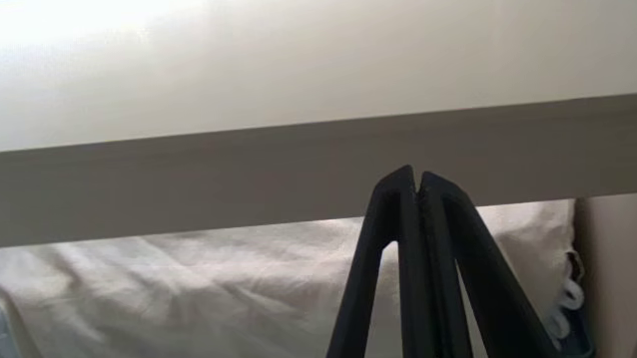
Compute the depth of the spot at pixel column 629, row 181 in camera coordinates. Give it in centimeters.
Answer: approximately 49.7 cm
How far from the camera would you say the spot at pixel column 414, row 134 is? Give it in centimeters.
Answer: approximately 46.8 cm
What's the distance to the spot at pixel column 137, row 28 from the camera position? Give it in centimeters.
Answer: approximately 61.2 cm
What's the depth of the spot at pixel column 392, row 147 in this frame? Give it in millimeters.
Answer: approximately 476 mm
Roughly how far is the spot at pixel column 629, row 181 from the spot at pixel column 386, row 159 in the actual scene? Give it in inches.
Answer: approximately 7.6 in
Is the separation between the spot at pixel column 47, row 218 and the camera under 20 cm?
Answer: no
